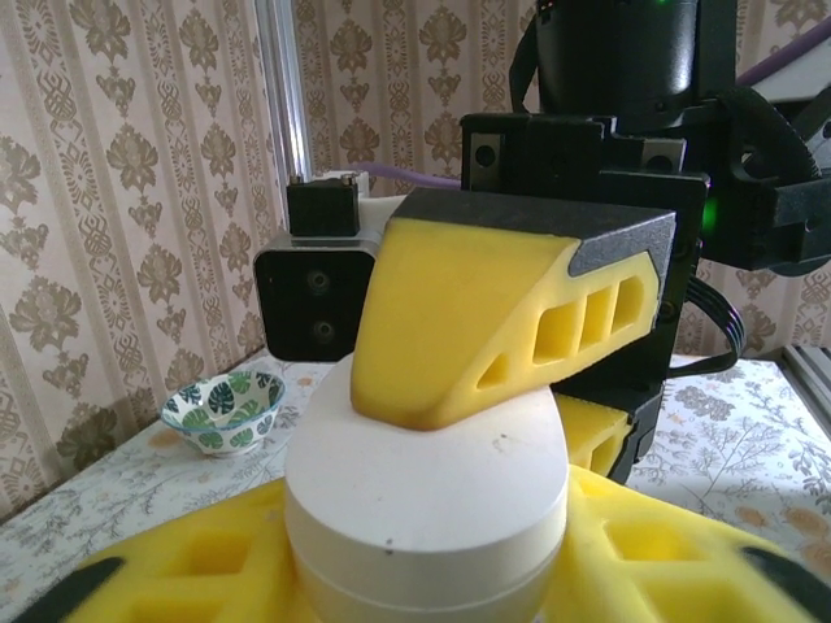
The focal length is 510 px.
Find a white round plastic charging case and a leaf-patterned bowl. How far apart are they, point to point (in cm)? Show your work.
White round plastic charging case: at (439, 525), depth: about 5.9 cm
Leaf-patterned bowl: at (223, 414), depth: about 56.3 cm
Gap across the image: about 23.9 cm
Depth gap = 56.3 - 5.9 = 50.4 cm
Distance = sqrt(gap across the image^2 + depth gap^2) = sqrt(23.9^2 + 50.4^2) = 55.8 cm
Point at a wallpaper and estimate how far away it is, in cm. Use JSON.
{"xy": [139, 197], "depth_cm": 57.6}
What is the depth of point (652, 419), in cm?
13.7
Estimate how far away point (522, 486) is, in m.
0.064
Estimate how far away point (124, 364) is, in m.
0.569
